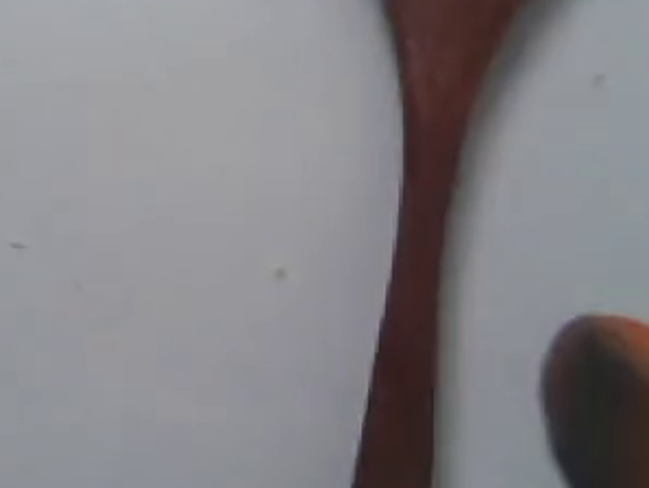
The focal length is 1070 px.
* **camera-to-spot at pixel (295,40) distance:** 7.6 in
* **the spot at pixel (33,175) camera distance:** 7.6 in
* **range the spot at pixel (164,210) to the spot at pixel (295,40):** 1.5 in
* **depth of the spot at pixel (105,330):** 7.7 in
* **distance between the spot at pixel (366,415) and the spot at pixel (109,166):** 2.5 in
* **the spot at pixel (81,301) distance to camera:** 7.7 in
